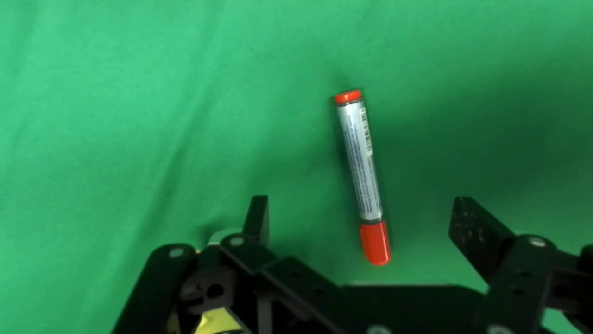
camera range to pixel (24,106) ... 21.4 centimeters
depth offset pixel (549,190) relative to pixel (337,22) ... 4.4 centimeters
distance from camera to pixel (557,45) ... 23.3 centimeters
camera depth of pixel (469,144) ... 24.5 centimeters
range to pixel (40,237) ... 23.6 centimeters
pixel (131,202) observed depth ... 23.6 centimeters
